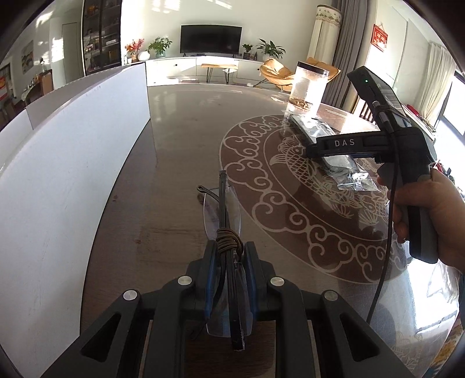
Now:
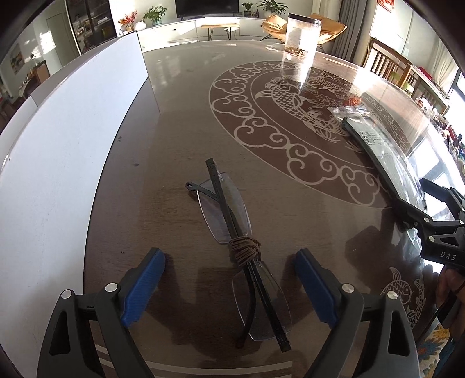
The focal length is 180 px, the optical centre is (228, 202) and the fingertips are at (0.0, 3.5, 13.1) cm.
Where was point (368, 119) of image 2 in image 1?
[375, 186]
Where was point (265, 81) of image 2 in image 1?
[277, 143]
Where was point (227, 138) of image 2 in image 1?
[245, 219]
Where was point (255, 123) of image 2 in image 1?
[273, 200]
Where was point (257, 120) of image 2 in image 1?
[275, 196]
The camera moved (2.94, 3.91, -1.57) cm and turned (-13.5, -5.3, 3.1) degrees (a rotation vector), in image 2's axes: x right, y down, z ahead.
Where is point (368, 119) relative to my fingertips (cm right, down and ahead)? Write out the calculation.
In image 1: (375, 186)
Lens distortion: large, but it has little effect on this depth
Without the rotation = (375, 186) rotated by (13.5, 5.3, -3.1) degrees = (413, 128)
Parallax in x = 413 - 368 = 45 px
Pixels from centre = 413 - 228 = 185 px
Depth = (focal length * move right - pixels from centre * move ahead) / parallax = (180 * 2.94 - 185 * (-1.57)) / 45 = (529.2 - (-290.45)) / 45 = 819.65 / 45 = 18.2 cm
Right of the camera: about 20.5 cm
Down from the camera: about -12.2 cm
Offset = (right, down, depth) - fingertips = (20.5, -12.2, 18.2) - (0.0, 3.5, 13.1) = (20.5, -15.7, 5.1) cm
Would the fingertips close on that exact spot? no
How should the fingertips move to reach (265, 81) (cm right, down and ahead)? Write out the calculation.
In image 1: (277, 143)
Lens distortion: too large to triangulate
Depth by eye: about 22.2 cm
Right of the camera: about 5.6 cm
Down from the camera: about -18.2 cm
Offset = (right, down, depth) - fingertips = (5.6, -18.2, 22.2) - (0.0, 3.5, 13.1) = (5.6, -21.7, 9.1) cm
Would the fingertips close on that exact spot? no
